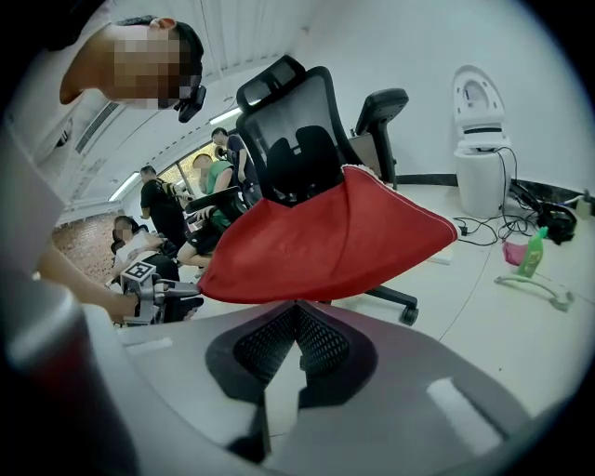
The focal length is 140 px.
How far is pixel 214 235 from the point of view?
90.7 cm

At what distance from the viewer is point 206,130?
2.754m

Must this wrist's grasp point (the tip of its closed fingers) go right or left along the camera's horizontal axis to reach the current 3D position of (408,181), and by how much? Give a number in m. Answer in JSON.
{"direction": "right", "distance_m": 1.301}

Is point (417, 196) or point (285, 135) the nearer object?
point (285, 135)

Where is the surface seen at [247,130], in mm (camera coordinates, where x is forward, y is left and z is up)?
(577, 251, 497)

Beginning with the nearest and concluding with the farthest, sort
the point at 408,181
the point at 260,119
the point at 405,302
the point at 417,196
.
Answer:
the point at 405,302, the point at 260,119, the point at 417,196, the point at 408,181

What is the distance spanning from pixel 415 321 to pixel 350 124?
2.339m

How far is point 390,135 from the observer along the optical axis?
1.264m

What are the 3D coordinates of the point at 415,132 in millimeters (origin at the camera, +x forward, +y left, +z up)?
(977, -1160, 994)

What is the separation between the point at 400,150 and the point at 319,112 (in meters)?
1.425

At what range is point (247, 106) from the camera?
510mm

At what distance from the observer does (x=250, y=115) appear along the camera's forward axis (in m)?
0.543

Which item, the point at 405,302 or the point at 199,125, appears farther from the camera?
the point at 199,125

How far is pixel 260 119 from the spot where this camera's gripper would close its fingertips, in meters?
0.737

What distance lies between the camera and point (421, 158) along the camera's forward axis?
1073mm

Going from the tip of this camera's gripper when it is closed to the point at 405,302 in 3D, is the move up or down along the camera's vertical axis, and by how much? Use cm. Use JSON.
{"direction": "down", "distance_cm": 18.2}

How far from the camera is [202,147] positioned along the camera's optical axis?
302.0 cm

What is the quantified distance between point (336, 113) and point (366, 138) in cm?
137.8

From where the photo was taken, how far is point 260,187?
2.047 ft

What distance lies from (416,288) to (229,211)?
2.635ft

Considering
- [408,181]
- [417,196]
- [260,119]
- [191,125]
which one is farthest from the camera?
[191,125]

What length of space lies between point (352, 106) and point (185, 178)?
4.245 meters

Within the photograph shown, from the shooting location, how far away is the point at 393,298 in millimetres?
397

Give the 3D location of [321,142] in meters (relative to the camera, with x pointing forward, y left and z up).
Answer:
(0.480, -0.085, 0.341)

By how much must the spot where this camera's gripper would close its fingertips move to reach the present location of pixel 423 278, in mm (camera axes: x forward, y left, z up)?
(356, -534, -145)

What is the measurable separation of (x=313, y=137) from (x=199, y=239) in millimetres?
948
